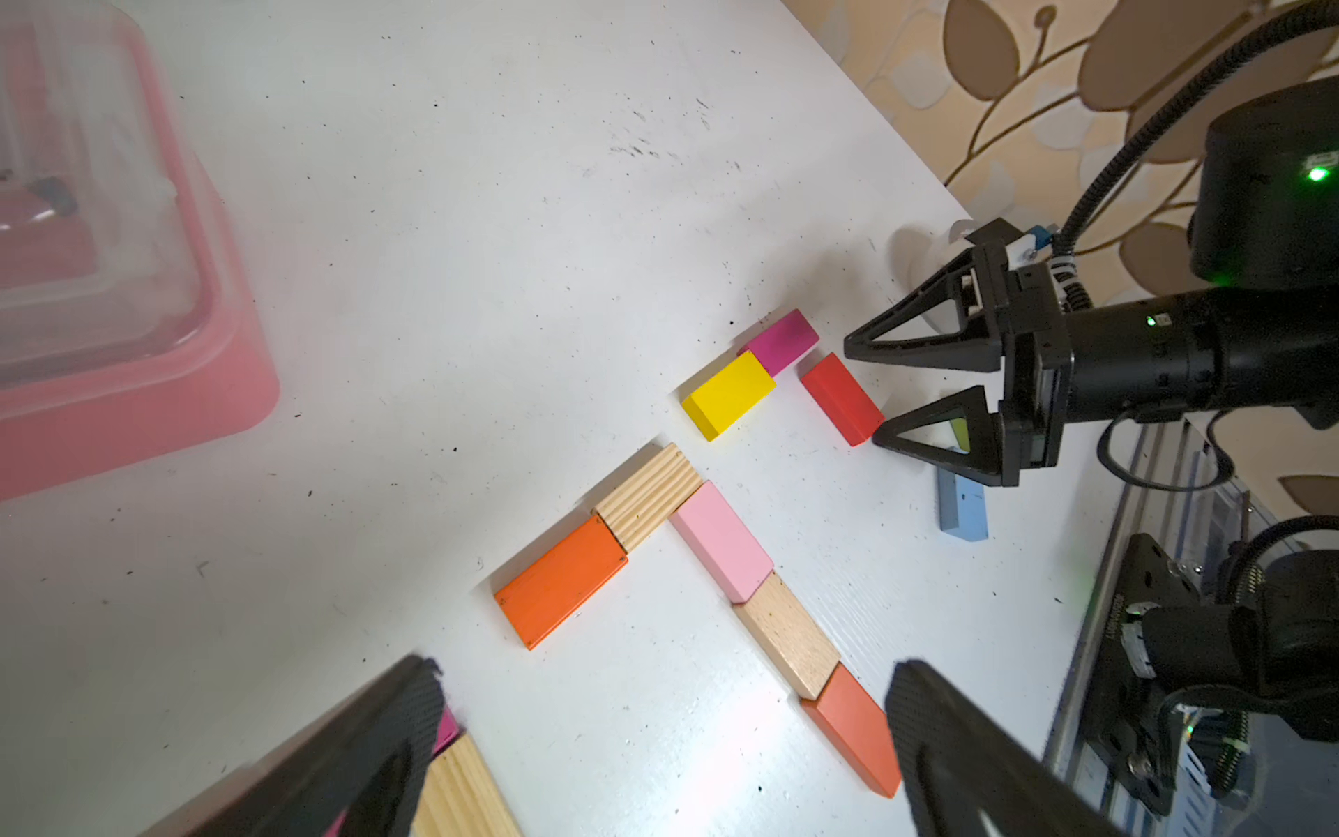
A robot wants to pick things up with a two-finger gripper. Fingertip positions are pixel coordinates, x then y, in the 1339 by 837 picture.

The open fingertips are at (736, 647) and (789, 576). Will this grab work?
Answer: Yes

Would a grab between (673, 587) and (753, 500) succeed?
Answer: Yes

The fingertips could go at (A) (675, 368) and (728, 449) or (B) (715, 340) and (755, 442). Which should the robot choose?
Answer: B

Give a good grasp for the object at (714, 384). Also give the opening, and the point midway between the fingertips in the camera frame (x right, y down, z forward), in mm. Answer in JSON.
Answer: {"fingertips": [[716, 328], [773, 432]], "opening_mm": 78, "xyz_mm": [52, -25, 319]}

